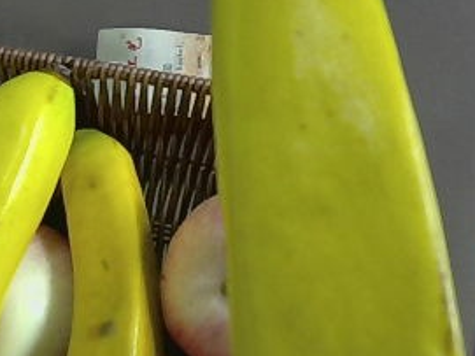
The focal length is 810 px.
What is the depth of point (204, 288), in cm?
31.7
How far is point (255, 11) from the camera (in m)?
0.137
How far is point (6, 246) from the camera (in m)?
0.291
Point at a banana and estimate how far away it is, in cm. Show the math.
Location: (349, 348)
Opposite edges: (228, 247), (440, 222)
Size in the image = √((440 - 228)² + (247 - 222)²) = 213 px
True size ≈ 3.4 cm
Depth = focal length · true size / size in the image = 810 · 3.4 / 213 = 12.9 cm
